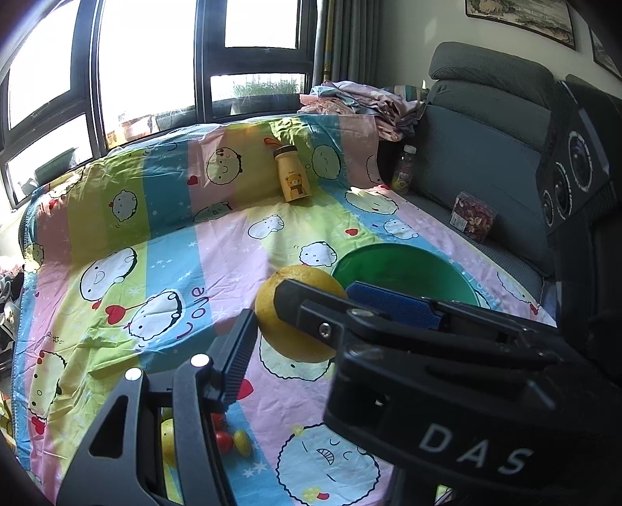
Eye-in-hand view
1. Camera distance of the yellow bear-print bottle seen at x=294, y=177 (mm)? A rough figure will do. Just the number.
542
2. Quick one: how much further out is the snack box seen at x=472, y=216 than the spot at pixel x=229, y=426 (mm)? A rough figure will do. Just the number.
318
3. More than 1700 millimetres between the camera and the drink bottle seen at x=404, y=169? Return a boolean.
False
